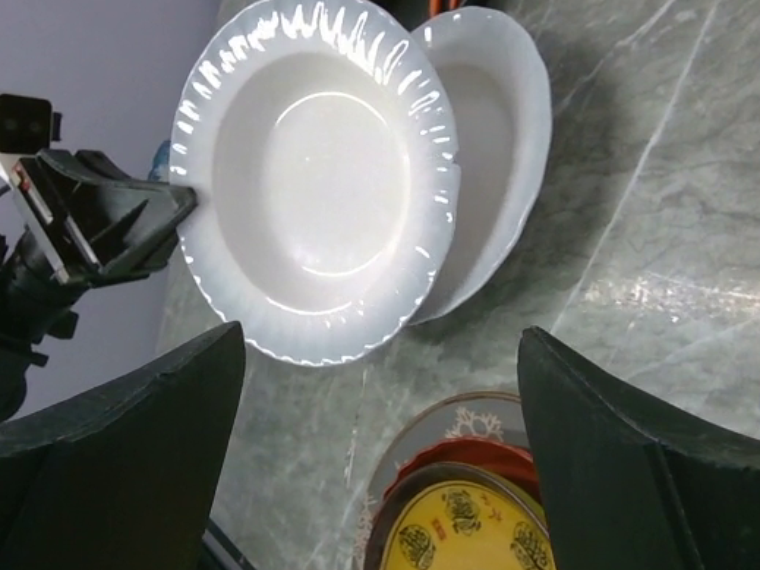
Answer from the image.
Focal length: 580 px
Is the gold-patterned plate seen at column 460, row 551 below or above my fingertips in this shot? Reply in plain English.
The gold-patterned plate seen at column 460, row 551 appears below the fingertips in the shot.

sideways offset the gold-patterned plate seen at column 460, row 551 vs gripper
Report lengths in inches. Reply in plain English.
To line the gripper up with the gold-patterned plate seen at column 460, row 551, it needs to move 1.4 in to the right.

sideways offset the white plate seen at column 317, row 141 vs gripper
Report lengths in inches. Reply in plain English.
To line the gripper up with the white plate seen at column 317, row 141, it needs to move 1.7 in to the left.

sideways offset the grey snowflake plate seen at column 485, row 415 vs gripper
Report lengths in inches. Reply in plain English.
To line the gripper up with the grey snowflake plate seen at column 485, row 415, it needs to move 1.9 in to the right.

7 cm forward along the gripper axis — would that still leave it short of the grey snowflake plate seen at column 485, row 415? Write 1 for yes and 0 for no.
0

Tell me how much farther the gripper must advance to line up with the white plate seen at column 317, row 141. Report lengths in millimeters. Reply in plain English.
Measured along the approach axis, the fingertips are short of the white plate seen at column 317, row 141 by 194 mm.

